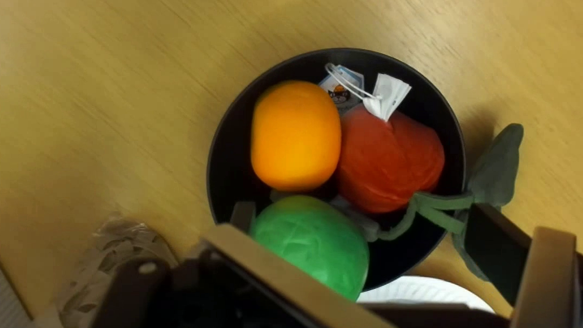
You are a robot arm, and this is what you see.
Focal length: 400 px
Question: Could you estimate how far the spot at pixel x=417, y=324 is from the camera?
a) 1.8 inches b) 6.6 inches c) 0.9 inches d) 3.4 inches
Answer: d) 3.4 inches

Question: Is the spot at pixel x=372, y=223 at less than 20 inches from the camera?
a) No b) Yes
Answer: b) Yes

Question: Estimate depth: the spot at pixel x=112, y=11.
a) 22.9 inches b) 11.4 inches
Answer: b) 11.4 inches

